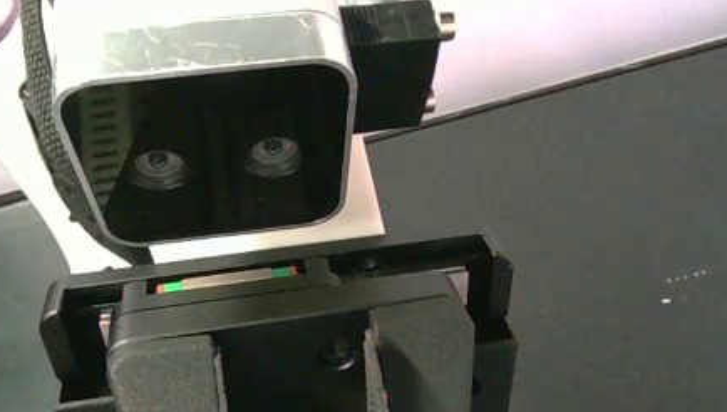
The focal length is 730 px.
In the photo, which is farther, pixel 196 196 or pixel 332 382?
pixel 332 382

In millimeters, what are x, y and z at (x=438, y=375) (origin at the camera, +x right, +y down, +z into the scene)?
(14, 31, 132)

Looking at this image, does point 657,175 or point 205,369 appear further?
point 657,175

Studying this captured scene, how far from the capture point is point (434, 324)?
138mm

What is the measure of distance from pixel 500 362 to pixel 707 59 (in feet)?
2.27

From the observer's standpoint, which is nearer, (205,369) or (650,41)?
(205,369)

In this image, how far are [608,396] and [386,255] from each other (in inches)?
15.43

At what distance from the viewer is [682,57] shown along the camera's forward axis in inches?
30.08

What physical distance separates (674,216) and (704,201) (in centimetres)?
3.1

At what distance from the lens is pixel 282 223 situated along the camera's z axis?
0.434ft

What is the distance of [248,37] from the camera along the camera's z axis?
0.338ft

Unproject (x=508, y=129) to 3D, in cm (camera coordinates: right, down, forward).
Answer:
(13.9, -7.2, 71.9)

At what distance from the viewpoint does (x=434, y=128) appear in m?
0.74

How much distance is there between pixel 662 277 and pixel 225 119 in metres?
0.52

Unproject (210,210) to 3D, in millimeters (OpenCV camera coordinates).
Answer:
(-27, 1, 126)

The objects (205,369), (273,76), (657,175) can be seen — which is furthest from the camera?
(657,175)

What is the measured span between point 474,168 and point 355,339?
1.819ft

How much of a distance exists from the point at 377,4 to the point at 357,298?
5.5cm

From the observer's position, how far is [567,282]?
57.1 centimetres

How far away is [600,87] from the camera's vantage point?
2.447 feet

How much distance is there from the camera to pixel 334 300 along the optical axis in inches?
5.59

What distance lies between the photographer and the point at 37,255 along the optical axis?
0.68 meters

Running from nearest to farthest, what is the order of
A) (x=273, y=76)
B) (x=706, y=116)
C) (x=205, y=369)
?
(x=273, y=76)
(x=205, y=369)
(x=706, y=116)
